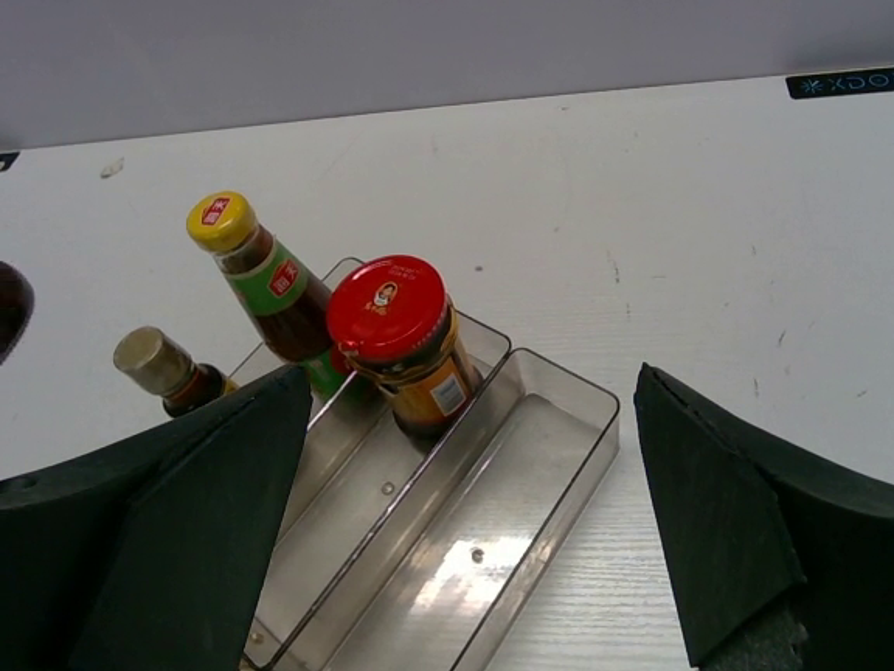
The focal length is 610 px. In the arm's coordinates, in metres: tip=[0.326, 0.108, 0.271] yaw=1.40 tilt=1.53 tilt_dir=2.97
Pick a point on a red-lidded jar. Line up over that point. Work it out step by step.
Red-lidded jar: pixel (391, 312)
Spot straight below the gripper: (571, 604)
Gap right in the picture ≈ -0.072 m
Gap up in the picture ≈ 0.114 m
Picture right, in the arm's axes = (cos(yaw), sin(yaw)) = (cos(1.40), sin(1.40)) = (0.170, 0.985)
Picture up, in the arm's axes = (-sin(yaw), cos(yaw)) = (-0.985, 0.170)
Move = gap right * picture right + gap up * picture up = -0.072 * (0.170, 0.985) + 0.114 * (-0.985, 0.170) = (-0.125, -0.052) m
Target = tip + move = (0.326, 0.108) + (-0.125, -0.052) = (0.201, 0.056) m
Length of the move = sqrt((-0.125)^2 + (-0.052)^2) = 0.135 m
Lined up before the move (within 0.02 m)? 0.135 >= 0.02, so no
